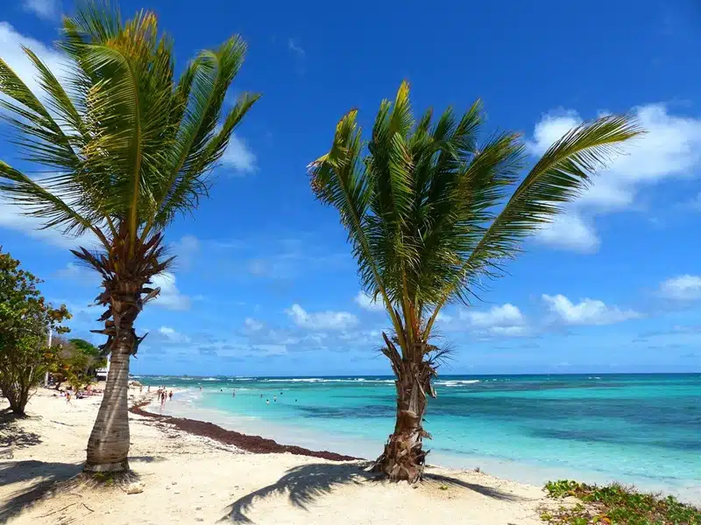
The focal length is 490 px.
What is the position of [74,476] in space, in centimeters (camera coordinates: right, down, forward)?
(-388, 301, 689)

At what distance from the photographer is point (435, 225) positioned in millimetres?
7430

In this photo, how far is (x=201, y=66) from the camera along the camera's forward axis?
23.5 ft

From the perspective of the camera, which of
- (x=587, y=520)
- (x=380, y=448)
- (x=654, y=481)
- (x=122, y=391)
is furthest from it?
(x=380, y=448)

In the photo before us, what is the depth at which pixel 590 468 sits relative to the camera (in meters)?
13.5

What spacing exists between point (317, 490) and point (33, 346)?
24.3 feet

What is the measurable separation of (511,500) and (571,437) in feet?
50.4

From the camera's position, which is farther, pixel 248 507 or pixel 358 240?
pixel 358 240

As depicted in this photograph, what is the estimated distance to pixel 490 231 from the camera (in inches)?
283

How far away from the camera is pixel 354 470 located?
786 centimetres

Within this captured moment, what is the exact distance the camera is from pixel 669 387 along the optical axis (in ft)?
233

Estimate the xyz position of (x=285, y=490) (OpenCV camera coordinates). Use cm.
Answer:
(-89, 312, 670)

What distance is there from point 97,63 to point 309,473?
6.53m

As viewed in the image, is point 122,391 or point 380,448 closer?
point 122,391

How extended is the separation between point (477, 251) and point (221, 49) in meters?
4.75

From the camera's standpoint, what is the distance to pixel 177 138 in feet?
23.9

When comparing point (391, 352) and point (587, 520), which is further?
point (391, 352)

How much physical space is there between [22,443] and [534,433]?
18.7 m

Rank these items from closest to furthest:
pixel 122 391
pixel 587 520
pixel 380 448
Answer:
1. pixel 587 520
2. pixel 122 391
3. pixel 380 448

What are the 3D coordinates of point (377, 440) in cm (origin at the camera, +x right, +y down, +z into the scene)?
(105, 698, 1917)

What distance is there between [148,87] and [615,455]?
16.6 metres

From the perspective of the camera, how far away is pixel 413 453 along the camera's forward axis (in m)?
7.11

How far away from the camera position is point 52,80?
6.57 meters
